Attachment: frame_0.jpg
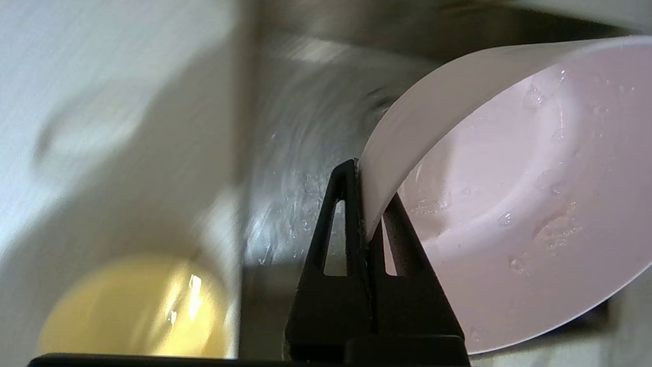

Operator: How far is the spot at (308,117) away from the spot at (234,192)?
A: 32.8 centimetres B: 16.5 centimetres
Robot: B: 16.5 centimetres
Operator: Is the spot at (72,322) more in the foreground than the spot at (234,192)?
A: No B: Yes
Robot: B: Yes
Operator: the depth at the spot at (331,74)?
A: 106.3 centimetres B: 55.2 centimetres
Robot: B: 55.2 centimetres
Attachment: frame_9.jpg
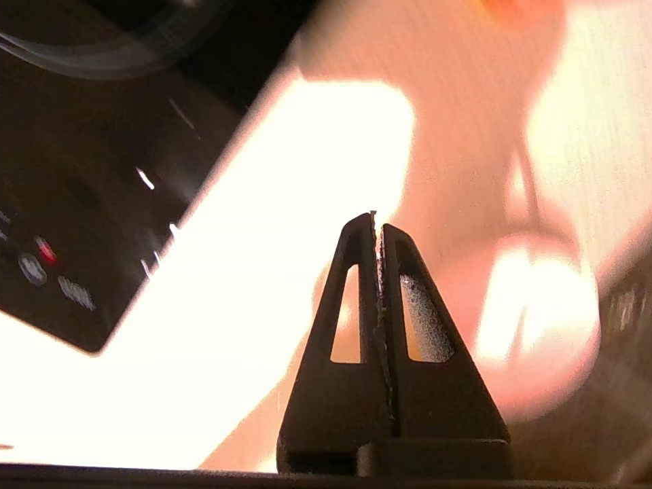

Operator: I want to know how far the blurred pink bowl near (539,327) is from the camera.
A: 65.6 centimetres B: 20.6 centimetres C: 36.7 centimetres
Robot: C: 36.7 centimetres
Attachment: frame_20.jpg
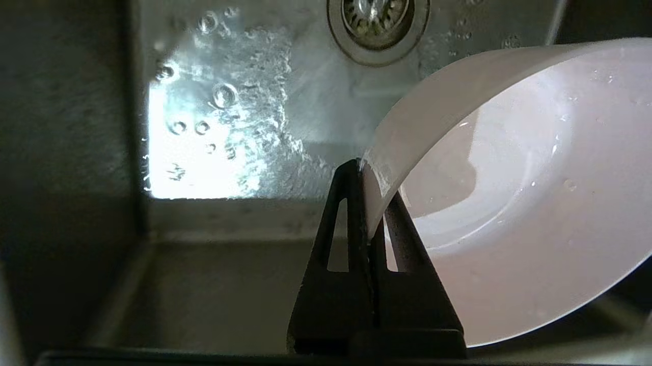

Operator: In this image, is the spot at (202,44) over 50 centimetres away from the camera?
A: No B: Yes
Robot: A: No
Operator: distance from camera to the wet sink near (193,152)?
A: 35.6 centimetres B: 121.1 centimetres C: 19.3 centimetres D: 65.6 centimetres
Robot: A: 35.6 centimetres
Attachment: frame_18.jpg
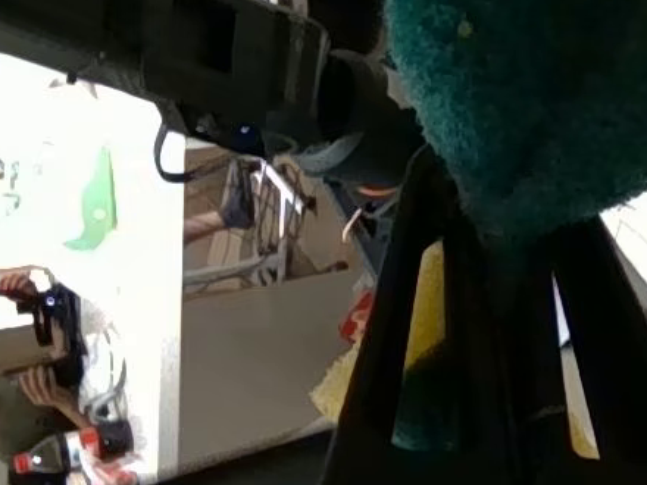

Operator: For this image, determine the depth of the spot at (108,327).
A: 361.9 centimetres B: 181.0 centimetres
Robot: B: 181.0 centimetres
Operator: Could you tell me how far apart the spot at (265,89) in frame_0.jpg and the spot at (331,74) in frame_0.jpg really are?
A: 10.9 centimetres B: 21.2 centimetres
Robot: A: 10.9 centimetres
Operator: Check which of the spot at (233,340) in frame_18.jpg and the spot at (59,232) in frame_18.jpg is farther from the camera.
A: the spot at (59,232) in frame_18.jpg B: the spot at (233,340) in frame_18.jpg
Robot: B: the spot at (233,340) in frame_18.jpg
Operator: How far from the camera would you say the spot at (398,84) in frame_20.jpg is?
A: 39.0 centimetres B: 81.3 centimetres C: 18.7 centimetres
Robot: A: 39.0 centimetres
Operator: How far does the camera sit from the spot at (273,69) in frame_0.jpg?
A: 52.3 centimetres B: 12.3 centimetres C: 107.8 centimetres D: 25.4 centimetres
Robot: A: 52.3 centimetres
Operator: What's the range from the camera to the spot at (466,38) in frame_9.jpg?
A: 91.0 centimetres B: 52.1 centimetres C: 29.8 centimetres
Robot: C: 29.8 centimetres
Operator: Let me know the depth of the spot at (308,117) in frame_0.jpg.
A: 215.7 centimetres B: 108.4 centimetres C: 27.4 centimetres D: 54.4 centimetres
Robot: D: 54.4 centimetres
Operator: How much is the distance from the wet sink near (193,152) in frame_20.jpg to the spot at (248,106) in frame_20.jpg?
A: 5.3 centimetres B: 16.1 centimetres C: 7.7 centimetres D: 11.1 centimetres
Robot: C: 7.7 centimetres
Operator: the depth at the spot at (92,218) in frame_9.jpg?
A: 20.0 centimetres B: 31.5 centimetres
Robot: B: 31.5 centimetres
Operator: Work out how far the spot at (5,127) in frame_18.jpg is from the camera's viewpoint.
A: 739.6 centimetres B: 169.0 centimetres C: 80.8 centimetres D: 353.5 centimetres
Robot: B: 169.0 centimetres
